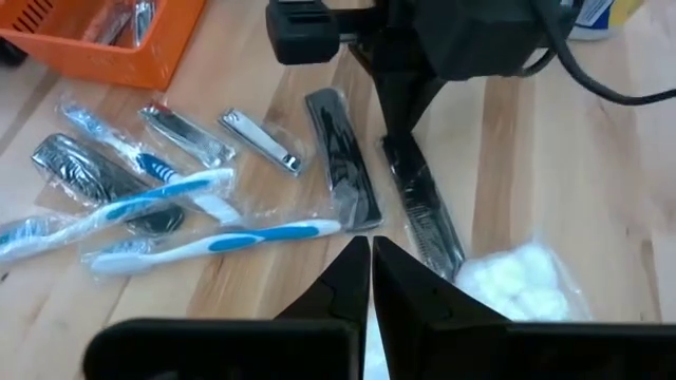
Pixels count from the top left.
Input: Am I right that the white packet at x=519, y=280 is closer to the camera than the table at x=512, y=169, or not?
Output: Yes
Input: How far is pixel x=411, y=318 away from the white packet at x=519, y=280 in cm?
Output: 17.6
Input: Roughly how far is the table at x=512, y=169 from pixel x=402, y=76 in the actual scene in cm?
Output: 11.8
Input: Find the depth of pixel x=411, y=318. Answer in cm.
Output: 6.6
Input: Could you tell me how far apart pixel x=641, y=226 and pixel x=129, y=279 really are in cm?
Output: 36.1
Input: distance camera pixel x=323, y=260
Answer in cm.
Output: 23.0
